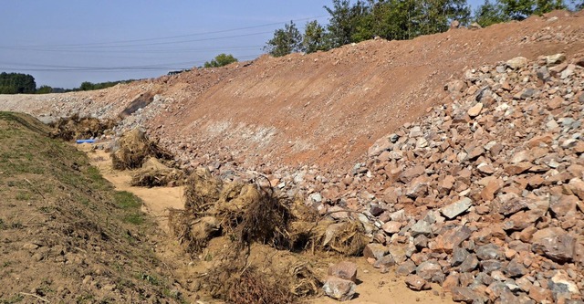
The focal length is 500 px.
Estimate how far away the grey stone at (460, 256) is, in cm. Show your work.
Edge pixels: (451, 253), (469, 253)
Physical span ≈ 23.3 cm
Apparent span = 469 − 451 = 18 px
Distance from the camera = focal length × physical span / apparent span = 500 × 23.3 / 18 = 647.2 cm
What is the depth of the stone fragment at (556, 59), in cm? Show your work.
Edge pixels: (546, 61), (565, 56)
Physical span ≈ 36.7 cm
Apparent span = √((565 − 546)² + (61 − 56)²) = 20 px
Distance from the camera = focal length × physical span / apparent span = 500 × 36.7 / 20 = 917.5 cm
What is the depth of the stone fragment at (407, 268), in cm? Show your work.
Edge pixels: (395, 272), (414, 263)
Physical span ≈ 29.2 cm
Apparent span = √((414 − 395)² + (272 − 263)²) = 21 px
Distance from the camera = focal length × physical span / apparent span = 500 × 29.2 / 21 = 695.2 cm
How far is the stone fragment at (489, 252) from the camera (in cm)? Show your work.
Edge pixels: (475, 252), (502, 251)
Physical span ≈ 35.1 cm
Apparent span = √((502 − 475)² + (252 − 251)²) = 27 px
Distance from the camera = focal length × physical span / apparent span = 500 × 35.1 / 27 = 650.0 cm
